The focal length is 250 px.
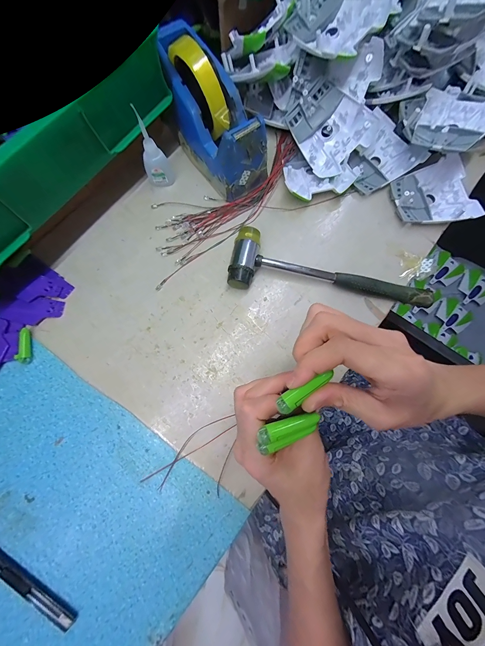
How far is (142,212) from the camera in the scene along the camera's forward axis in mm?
365

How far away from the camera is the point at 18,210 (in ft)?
0.869

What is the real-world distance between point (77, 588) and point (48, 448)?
147 millimetres

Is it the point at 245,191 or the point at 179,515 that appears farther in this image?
the point at 245,191

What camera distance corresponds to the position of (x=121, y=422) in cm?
30.9

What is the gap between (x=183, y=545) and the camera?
11.04 inches

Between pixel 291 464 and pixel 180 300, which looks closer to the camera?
pixel 291 464

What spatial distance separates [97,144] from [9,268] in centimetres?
19.7

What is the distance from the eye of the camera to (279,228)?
36.8cm

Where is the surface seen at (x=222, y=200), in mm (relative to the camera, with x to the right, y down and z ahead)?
(-29, -178, 370)

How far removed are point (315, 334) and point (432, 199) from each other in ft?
1.180

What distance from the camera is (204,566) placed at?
278 millimetres

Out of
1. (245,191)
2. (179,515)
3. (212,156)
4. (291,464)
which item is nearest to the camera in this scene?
(291,464)

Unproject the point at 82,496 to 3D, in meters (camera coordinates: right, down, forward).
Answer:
(-0.183, 0.198, 0.290)

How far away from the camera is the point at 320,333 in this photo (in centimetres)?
16.8

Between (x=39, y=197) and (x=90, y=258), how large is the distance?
8.8cm

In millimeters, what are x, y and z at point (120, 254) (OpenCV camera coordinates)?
(-170, -96, 354)

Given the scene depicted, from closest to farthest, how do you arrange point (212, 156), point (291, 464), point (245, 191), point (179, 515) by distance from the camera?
1. point (291, 464)
2. point (179, 515)
3. point (212, 156)
4. point (245, 191)

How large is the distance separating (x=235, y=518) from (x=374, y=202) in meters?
0.457

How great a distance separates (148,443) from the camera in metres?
0.304

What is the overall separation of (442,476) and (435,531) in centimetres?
8.7

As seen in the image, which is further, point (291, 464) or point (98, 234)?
point (98, 234)

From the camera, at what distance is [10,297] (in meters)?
0.324
